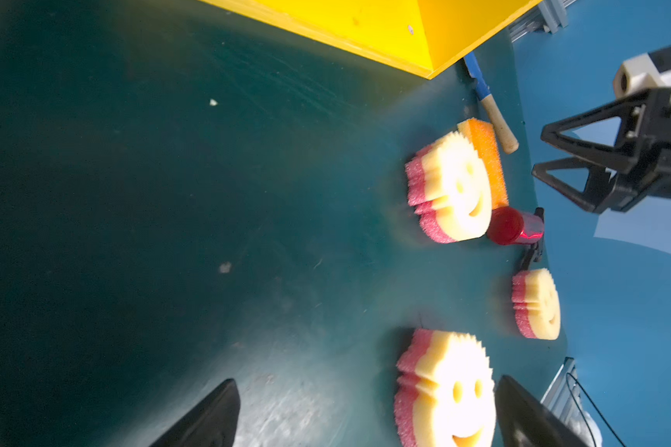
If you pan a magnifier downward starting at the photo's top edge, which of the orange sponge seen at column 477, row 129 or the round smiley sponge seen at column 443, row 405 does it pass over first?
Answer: The orange sponge
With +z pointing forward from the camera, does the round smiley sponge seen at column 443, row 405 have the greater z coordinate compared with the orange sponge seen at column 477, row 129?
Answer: No
